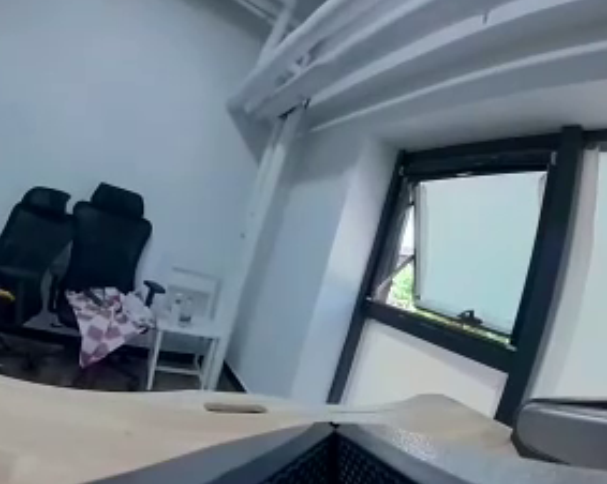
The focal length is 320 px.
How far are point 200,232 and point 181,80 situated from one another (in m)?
1.115

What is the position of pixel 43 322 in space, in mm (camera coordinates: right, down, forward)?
(-1570, 450, 1672)

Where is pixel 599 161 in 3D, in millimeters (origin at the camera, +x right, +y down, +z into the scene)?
(1066, -320, 904)

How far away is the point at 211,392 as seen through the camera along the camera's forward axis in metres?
0.560

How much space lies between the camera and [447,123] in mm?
1334

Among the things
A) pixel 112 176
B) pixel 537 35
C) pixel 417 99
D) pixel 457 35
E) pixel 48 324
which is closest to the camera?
pixel 537 35

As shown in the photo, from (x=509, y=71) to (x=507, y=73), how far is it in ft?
0.038

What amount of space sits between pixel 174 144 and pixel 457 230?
6.335ft

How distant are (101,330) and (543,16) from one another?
232.4cm

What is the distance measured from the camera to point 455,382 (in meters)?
1.164

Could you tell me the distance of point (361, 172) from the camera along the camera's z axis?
1666mm

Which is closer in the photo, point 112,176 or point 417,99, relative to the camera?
point 417,99

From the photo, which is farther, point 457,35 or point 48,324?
point 48,324

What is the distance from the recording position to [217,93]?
234.0 cm

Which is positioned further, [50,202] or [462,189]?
[50,202]

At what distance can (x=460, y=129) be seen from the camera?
134.2 centimetres

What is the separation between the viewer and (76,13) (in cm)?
178.7

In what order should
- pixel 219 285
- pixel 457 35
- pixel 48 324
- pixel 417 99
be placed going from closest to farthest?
pixel 457 35, pixel 417 99, pixel 48 324, pixel 219 285

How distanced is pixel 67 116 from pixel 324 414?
7.680 ft

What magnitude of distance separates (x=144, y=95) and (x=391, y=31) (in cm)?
171.8

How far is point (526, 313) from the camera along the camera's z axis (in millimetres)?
946

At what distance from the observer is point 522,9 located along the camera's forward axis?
2.822 ft

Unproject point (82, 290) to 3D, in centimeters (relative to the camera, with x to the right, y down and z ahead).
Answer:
(-135.3, 27.2, 180.3)
